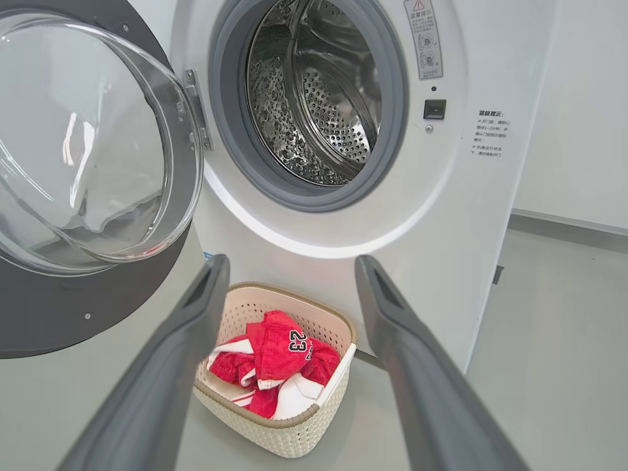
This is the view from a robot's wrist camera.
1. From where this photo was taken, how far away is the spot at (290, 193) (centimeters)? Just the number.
54.5
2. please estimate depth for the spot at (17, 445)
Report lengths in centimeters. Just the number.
49.5
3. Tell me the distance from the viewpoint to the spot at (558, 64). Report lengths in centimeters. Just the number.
77.9
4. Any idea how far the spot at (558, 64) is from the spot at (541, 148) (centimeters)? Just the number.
19.4
